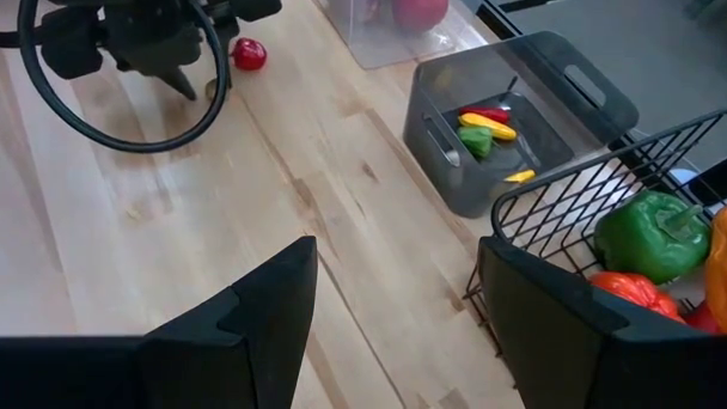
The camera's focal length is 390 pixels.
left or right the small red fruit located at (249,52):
Left
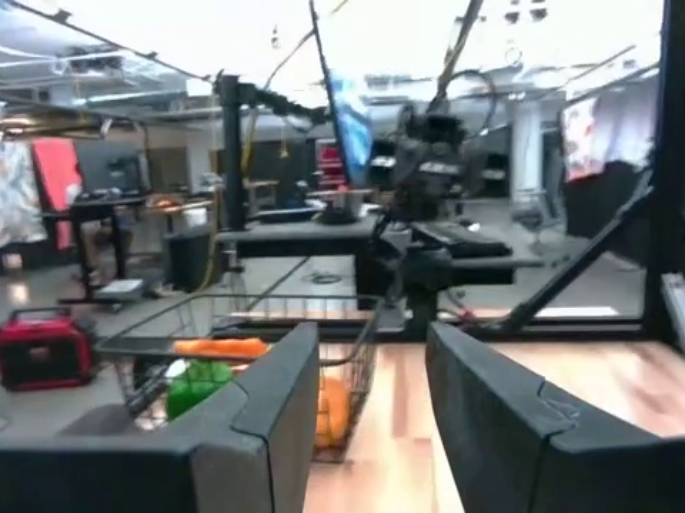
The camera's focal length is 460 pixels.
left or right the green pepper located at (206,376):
Left
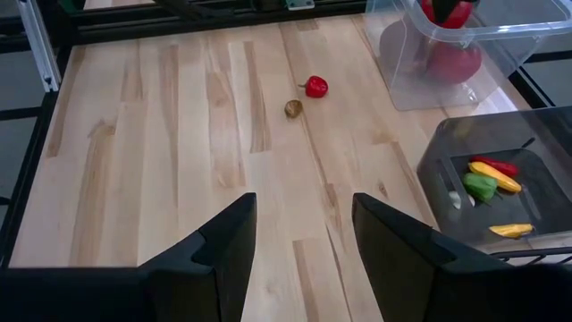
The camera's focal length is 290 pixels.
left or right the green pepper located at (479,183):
Right
